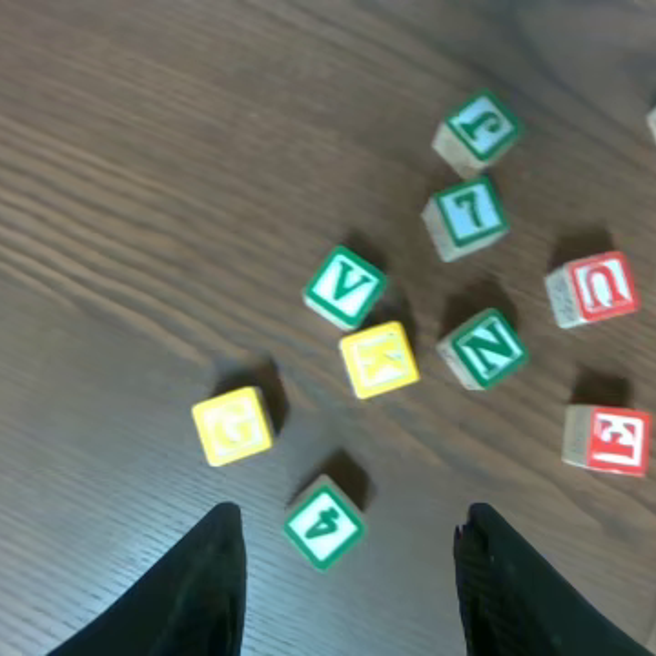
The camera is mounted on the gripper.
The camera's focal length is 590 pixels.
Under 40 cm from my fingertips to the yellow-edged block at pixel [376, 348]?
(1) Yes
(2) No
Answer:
(1)
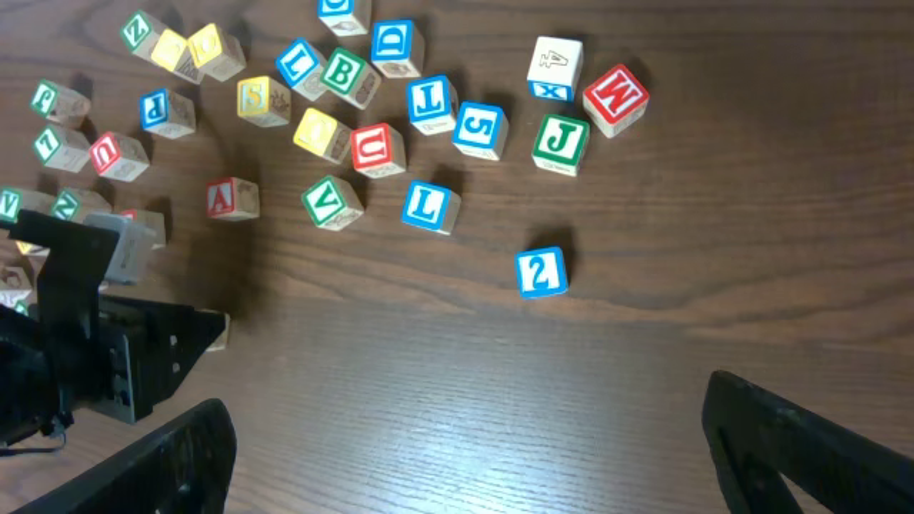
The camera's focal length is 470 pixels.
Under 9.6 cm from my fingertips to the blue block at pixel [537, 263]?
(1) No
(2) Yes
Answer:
(1)
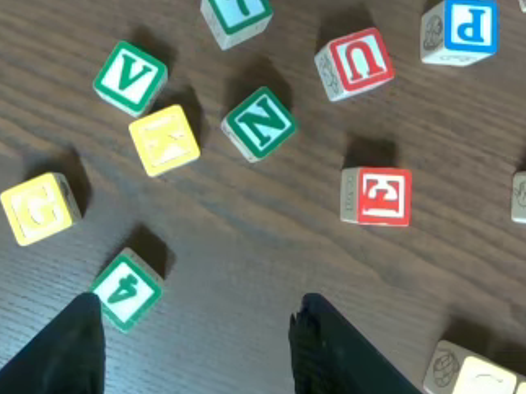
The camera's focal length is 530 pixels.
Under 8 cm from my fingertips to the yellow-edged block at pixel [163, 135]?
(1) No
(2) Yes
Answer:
(1)
